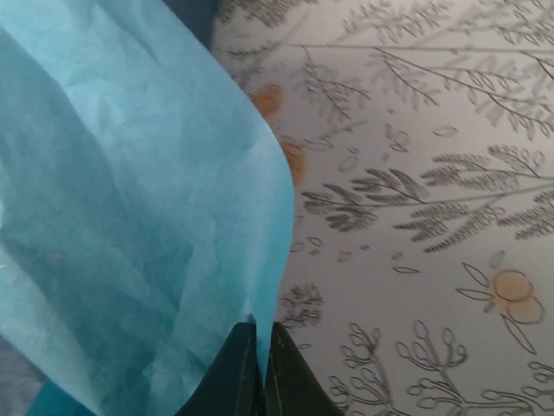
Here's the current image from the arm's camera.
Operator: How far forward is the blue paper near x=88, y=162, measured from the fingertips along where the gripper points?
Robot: roughly 6.2cm
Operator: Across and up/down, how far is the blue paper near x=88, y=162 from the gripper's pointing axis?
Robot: left 6.8cm / up 2.8cm
